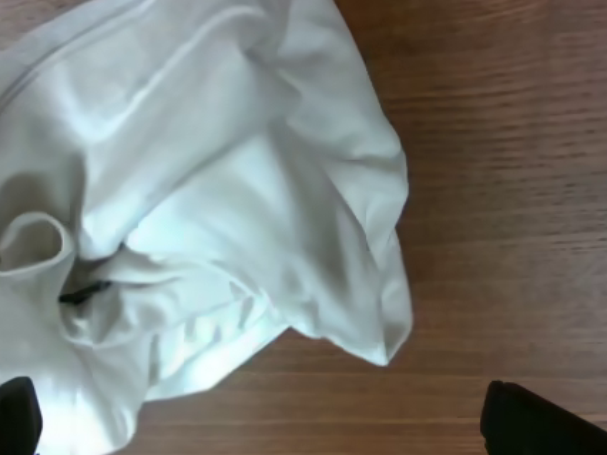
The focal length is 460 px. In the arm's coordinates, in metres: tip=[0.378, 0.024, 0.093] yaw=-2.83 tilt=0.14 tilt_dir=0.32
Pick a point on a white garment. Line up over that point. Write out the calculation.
White garment: pixel (156, 154)
Spot straight below the gripper: (299, 250)
Error right in the picture: about -0.053 m
Error up in the picture: about 0.028 m
Picture right, in the arm's axes = (cos(yaw), sin(yaw)) = (cos(-2.83), sin(-2.83)) = (-0.952, -0.307)
Picture up, in the arm's axes = (-sin(yaw), cos(yaw)) = (0.307, -0.952)
Move = error right * picture right + error up * picture up = -0.053 * (-0.952, -0.307) + 0.028 * (0.307, -0.952) = (0.059, -0.010) m
New position = tip + move = (0.378, 0.024) + (0.059, -0.010) = (0.437, 0.014) m
Distance to move = sqrt(0.059^2 + (-0.010)^2) = 0.060 m
Already lined up (within 0.02 m)? 0.060 >= 0.02, so no
